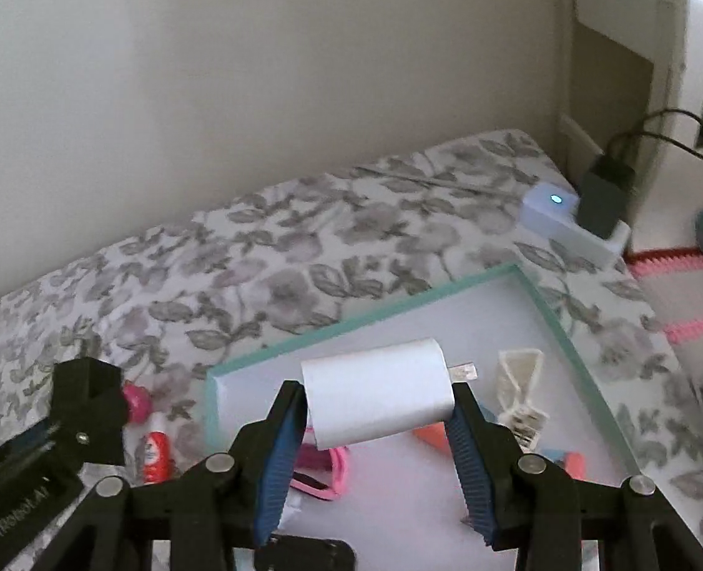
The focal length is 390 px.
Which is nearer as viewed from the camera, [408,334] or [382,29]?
[408,334]

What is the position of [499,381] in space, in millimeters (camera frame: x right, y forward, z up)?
(103, 248, -67)

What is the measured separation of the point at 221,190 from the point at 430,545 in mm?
528

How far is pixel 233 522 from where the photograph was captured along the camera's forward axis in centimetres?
6.2

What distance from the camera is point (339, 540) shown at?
21.1 centimetres

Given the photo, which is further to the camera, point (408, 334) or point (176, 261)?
point (176, 261)

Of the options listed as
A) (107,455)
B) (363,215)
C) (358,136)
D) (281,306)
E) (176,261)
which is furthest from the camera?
(358,136)

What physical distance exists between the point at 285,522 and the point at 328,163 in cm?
45.8

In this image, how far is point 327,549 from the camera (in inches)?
8.11

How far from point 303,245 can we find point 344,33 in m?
0.274

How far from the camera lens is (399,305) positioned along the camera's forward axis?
1.030 ft

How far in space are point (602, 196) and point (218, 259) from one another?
0.417 m

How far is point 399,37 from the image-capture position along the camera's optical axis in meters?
0.415

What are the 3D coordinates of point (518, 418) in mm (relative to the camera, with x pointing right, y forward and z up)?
(108, 224, -87)

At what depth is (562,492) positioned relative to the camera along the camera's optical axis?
60 mm

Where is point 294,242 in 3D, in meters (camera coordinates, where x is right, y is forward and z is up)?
(-0.065, 0.432, 0.049)

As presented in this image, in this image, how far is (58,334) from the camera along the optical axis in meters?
0.457

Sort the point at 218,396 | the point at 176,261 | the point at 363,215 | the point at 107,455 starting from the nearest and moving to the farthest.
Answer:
the point at 107,455 < the point at 218,396 < the point at 363,215 < the point at 176,261

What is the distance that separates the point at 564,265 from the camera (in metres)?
0.326

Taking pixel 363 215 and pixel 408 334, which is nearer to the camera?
pixel 408 334

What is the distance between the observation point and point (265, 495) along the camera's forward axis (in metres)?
0.072

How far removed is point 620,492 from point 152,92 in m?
0.582
